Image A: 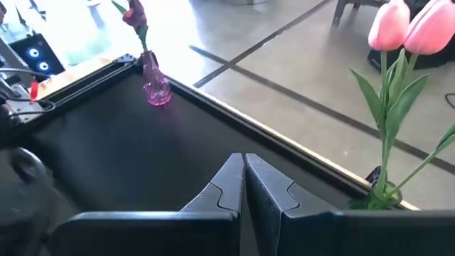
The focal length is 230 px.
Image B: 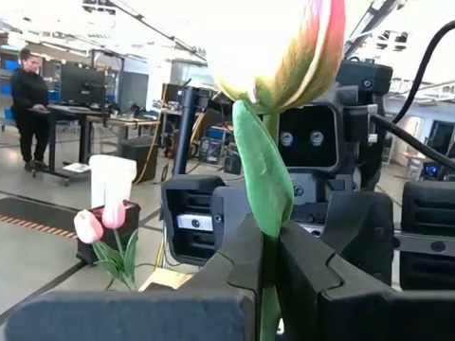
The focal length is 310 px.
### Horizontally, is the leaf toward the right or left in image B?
left

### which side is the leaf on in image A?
right

